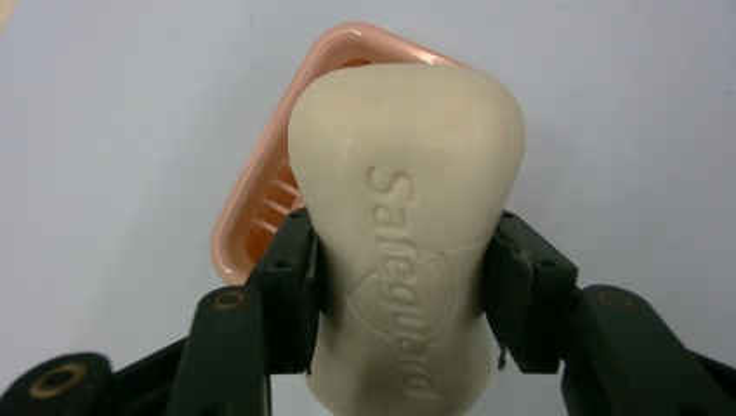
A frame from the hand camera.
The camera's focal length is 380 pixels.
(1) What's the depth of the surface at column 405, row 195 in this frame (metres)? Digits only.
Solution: 0.072
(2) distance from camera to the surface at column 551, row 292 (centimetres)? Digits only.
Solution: 7.0
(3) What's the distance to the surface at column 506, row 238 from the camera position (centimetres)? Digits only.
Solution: 8.3
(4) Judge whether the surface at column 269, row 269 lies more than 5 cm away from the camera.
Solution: yes
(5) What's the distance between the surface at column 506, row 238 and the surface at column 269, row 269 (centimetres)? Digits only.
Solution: 5.1
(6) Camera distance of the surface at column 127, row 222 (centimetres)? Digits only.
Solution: 20.5
